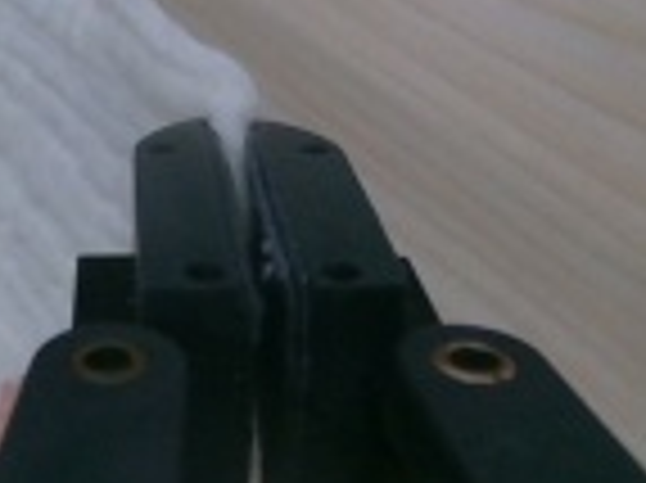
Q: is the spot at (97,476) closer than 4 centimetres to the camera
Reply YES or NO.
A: NO.
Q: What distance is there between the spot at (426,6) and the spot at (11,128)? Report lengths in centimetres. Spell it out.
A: Ten centimetres.
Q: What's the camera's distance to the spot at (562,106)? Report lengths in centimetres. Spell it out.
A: Twenty centimetres.
